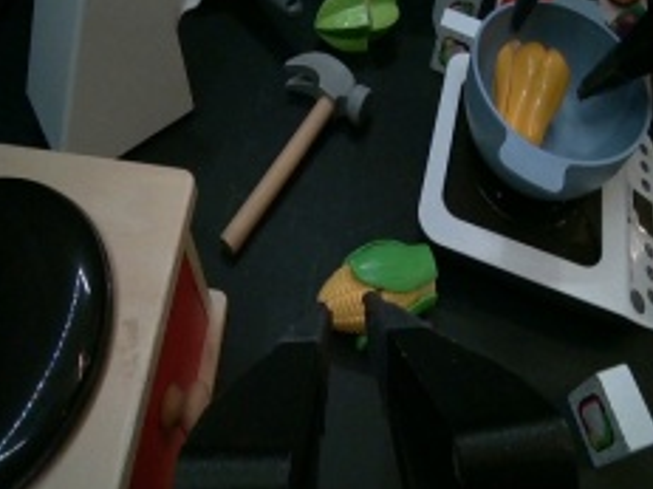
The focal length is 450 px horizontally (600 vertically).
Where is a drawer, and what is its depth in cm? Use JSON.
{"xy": [162, 428], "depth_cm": 19.9}
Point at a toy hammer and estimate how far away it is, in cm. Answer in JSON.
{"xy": [298, 142], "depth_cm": 31.9}
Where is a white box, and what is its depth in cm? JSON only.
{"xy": [114, 26], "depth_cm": 27.0}
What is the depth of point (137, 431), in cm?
16.2
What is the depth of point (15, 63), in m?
0.354
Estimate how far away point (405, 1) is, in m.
0.407
